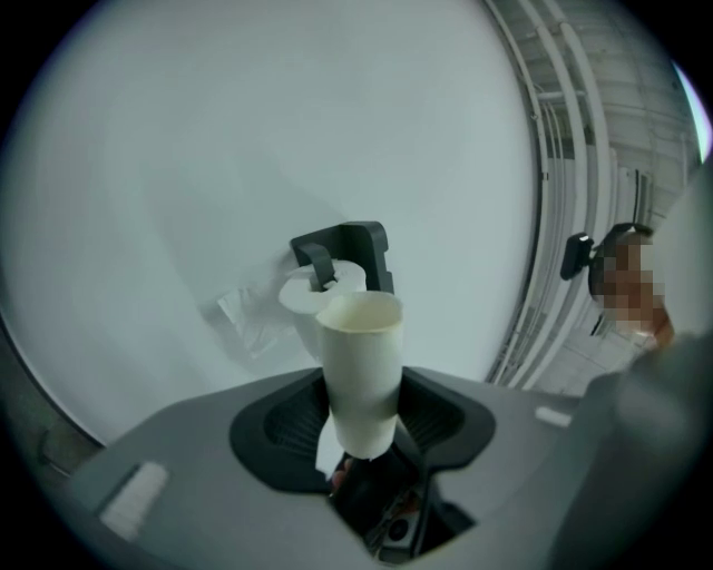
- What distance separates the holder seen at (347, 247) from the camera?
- I'd say 0.261 meters.
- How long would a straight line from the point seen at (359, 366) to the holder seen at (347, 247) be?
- Around 0.216 meters, point to point.
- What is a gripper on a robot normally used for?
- Grasping and holding objects
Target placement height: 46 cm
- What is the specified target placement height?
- 46 cm
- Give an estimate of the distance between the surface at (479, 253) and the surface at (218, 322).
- Straight line: 0.666 meters.
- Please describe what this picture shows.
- A fisheye view shows a dark gripper grasping a white cylindrical object above a white surface, with a dark fixture bearing a white roll nearby and a person at the right side.
